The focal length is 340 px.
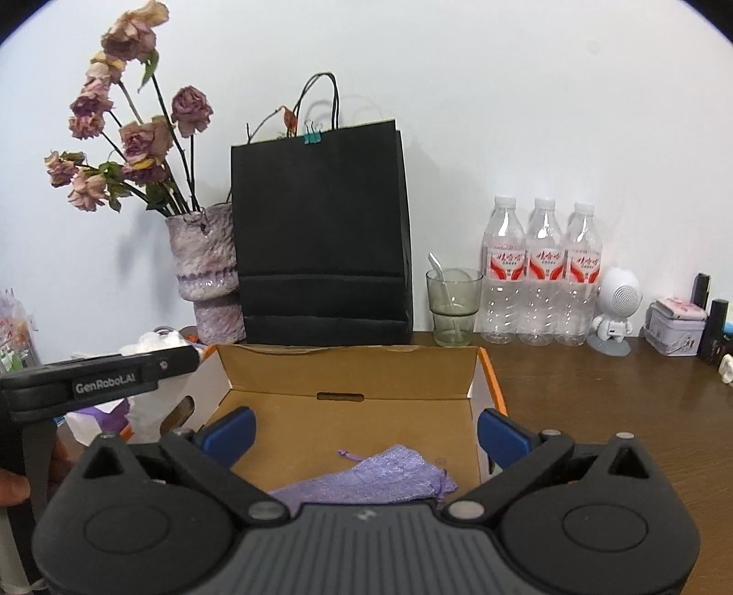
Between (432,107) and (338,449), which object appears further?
(432,107)

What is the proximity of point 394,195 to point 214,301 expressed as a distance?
0.346 meters

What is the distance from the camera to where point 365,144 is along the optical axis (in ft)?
1.245

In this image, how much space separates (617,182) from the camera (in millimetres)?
402

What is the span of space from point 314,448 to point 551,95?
0.591m

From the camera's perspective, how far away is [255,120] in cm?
48.9

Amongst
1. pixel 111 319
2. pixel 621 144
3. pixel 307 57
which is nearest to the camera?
pixel 621 144

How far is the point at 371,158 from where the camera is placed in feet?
1.258

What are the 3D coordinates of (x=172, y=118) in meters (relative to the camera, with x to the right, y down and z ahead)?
(-0.266, -0.289, 0.341)

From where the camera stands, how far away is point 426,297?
0.562 metres

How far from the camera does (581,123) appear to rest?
1.246 feet

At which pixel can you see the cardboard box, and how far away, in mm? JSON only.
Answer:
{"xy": [347, 375], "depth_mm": 397}

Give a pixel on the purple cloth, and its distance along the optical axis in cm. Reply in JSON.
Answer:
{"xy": [367, 481], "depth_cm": 27.5}

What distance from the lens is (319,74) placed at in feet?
1.323

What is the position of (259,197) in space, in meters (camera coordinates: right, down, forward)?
(-0.155, -0.189, 0.442)

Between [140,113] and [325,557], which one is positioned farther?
[140,113]

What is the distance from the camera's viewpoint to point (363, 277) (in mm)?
450

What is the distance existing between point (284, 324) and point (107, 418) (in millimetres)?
293

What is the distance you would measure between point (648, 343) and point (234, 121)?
33.39 inches
